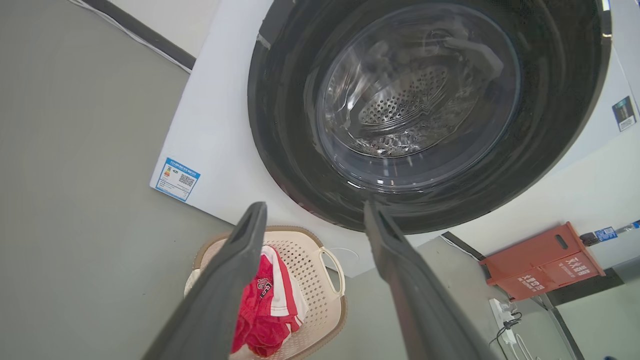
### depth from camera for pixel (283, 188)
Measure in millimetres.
The camera is 466 millimetres from pixel (283, 188).

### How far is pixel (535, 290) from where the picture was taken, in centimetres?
Roughly 132 centimetres.

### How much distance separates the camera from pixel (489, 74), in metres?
Roughly 0.34 metres from the viewpoint.

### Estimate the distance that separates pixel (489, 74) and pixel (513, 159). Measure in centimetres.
My estimate is 14 centimetres.

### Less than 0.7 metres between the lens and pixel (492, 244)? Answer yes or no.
no

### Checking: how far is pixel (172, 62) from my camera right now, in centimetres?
Depth: 89 centimetres.

